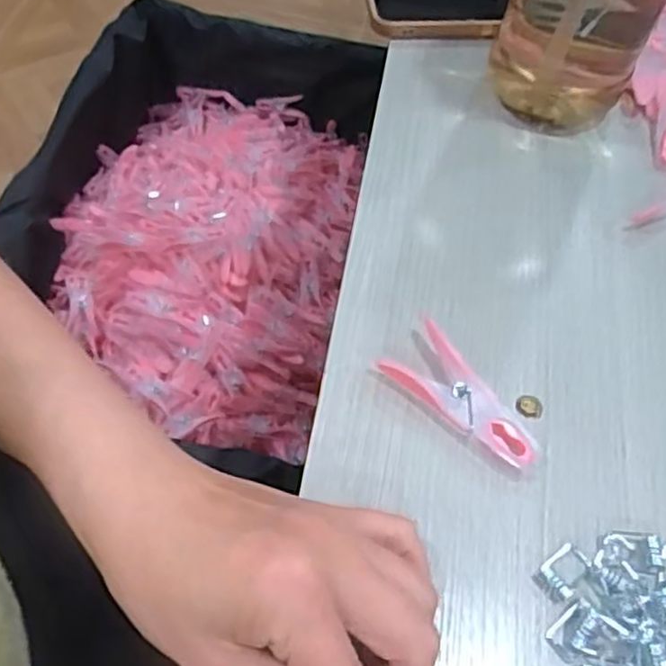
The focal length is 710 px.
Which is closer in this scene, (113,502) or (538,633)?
(113,502)

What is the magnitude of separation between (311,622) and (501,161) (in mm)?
301

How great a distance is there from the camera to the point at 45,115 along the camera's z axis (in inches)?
57.81

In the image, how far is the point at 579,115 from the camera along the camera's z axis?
434 mm

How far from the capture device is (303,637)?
21.6cm

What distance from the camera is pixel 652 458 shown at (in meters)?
0.32

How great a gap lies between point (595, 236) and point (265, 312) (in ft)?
1.42

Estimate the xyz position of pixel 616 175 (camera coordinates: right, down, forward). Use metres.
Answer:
(0.163, -0.091, 0.416)

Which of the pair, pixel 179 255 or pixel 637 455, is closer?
pixel 637 455

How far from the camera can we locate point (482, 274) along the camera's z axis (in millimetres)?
381

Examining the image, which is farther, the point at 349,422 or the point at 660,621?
the point at 349,422

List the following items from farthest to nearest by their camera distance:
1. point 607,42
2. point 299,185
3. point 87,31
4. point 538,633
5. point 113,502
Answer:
point 87,31, point 299,185, point 607,42, point 538,633, point 113,502

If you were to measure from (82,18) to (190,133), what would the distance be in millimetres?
717

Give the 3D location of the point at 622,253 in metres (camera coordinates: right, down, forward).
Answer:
(0.155, -0.043, 0.386)

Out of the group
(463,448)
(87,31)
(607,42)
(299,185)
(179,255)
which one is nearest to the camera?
(463,448)

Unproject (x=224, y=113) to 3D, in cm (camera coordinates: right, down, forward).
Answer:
(-16.7, -33.6, 108.0)

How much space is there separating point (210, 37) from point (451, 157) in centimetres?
74.5

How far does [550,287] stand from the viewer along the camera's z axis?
14.85 inches

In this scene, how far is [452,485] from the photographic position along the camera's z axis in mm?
307

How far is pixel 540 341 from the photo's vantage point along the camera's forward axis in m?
0.35

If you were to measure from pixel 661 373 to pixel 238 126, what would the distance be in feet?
2.71

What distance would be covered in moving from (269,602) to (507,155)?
1.012 ft

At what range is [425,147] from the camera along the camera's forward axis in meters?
0.43
